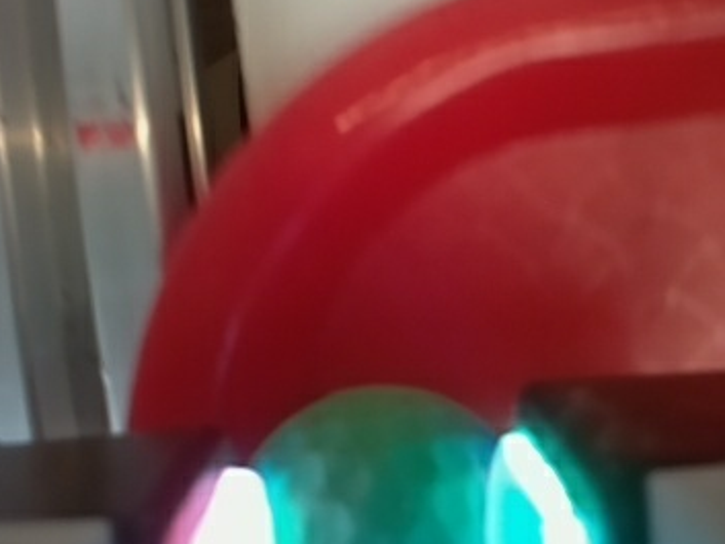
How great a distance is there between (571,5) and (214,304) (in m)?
0.05

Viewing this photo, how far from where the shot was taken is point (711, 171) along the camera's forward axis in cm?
8.2

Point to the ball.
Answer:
(383, 528)

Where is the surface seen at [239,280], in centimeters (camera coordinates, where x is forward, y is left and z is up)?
(7.4, 1.3, -0.1)

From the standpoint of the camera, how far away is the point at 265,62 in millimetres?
94

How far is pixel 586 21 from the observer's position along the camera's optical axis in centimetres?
6.8

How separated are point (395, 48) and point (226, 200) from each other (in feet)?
0.08

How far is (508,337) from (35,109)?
64 mm

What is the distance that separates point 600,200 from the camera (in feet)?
0.27

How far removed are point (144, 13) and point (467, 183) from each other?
0.04 metres

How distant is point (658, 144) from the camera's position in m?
0.08

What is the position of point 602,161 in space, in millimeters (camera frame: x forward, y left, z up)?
(83, -30, 14)

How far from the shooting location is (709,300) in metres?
0.08

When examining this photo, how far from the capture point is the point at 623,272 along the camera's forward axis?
8.4 centimetres

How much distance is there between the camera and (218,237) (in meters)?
0.07
